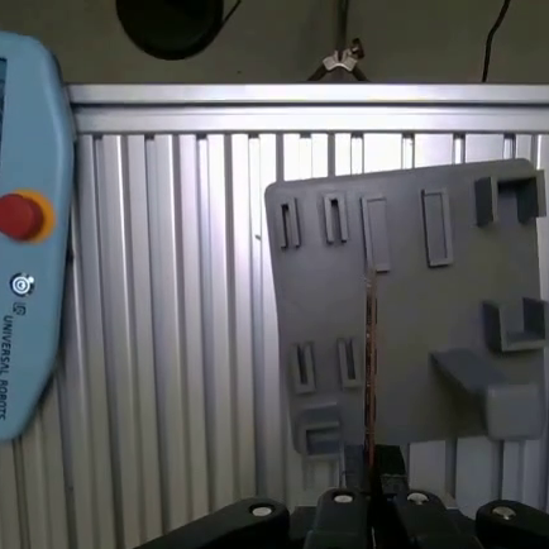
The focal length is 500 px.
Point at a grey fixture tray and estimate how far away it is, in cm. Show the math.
Pixel: (445, 234)
Edges: (402, 171), (426, 439)
Size in pixels = sqrt((426 - 402)^2 + (439 - 171)^2) = 269 px
True size: about 21.3 cm
Distance from the camera = focal length * true size / size in pixels = 500 * 21.3 / 269 = 39.6 cm
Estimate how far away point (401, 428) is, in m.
0.40
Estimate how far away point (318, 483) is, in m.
0.41
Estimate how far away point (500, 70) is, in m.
1.13
